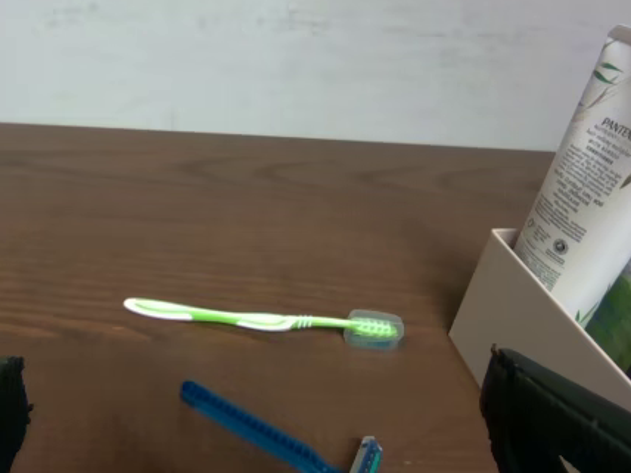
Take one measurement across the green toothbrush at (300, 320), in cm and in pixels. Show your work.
Real span: about 19.4 cm
Edge pixels: (126, 299), (402, 333)
Apparent span = sqrt((402 - 126)^2 + (333 - 299)^2) = 278 px
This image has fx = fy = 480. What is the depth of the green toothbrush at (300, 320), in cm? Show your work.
Depth = focal length * real span / apparent span = 480 * 19.4 / 278 = 33.5 cm
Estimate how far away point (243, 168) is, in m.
0.54
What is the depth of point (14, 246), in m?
0.40
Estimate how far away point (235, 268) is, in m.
0.39
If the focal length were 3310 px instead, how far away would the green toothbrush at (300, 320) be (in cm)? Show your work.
Depth = focal length * real span / apparent span = 3310 * 19.4 / 278 = 231.0 cm
